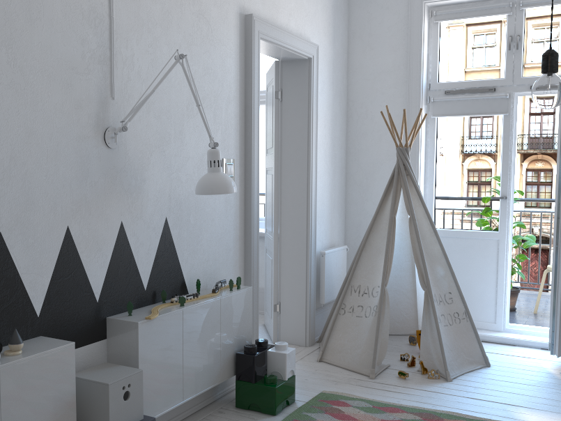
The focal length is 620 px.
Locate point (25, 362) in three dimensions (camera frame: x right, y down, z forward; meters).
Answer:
(-0.86, 0.51, 2.05)

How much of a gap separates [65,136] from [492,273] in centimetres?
350

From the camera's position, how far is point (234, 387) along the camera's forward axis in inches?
140

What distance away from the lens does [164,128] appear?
2.97m

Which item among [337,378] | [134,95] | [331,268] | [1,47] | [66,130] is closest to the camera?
[1,47]

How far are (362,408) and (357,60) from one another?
9.45 feet

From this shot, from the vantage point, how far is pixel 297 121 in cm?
442

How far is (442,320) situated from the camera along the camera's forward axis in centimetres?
398

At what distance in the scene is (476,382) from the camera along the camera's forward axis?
375 centimetres

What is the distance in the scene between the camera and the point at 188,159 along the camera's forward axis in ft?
10.3

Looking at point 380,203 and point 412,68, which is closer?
point 380,203

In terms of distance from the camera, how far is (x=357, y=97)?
506 cm

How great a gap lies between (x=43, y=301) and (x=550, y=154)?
25.7 m

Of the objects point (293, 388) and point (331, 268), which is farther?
point (331, 268)

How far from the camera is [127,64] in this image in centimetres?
272

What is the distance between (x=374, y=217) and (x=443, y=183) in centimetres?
98

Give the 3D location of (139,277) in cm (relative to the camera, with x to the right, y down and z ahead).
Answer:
(-65, 31, 283)

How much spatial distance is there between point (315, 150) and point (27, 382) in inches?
111

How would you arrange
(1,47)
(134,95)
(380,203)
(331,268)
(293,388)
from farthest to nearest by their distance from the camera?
1. (331,268)
2. (380,203)
3. (293,388)
4. (134,95)
5. (1,47)

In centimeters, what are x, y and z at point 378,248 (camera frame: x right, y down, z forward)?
(66, 26, 420)

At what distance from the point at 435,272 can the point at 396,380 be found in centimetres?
78

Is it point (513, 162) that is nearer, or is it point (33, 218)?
point (33, 218)

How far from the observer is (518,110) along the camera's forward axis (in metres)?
25.4
